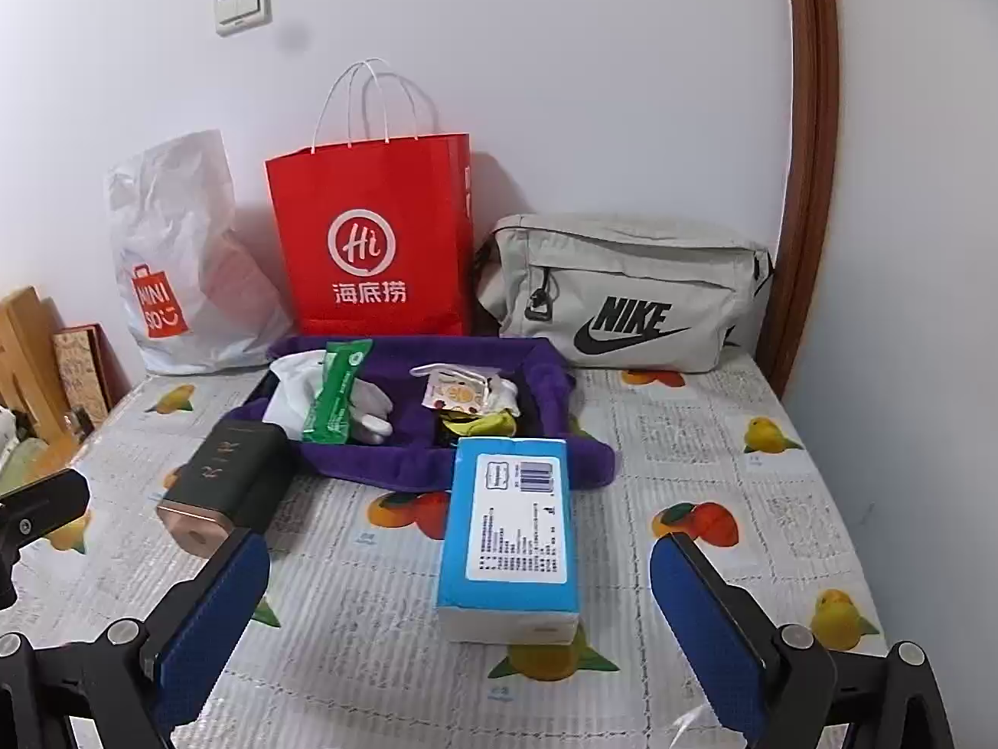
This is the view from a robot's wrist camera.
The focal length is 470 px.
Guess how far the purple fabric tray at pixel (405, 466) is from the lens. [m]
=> Around 0.409 meters
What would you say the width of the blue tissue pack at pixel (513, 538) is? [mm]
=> Around 88 millimeters
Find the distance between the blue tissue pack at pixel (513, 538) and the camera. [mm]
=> Around 304 millimeters
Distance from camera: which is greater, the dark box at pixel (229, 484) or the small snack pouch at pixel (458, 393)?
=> The small snack pouch
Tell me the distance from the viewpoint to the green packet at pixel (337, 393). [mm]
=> Around 455 millimeters
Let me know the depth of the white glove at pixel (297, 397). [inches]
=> Around 18.1 inches
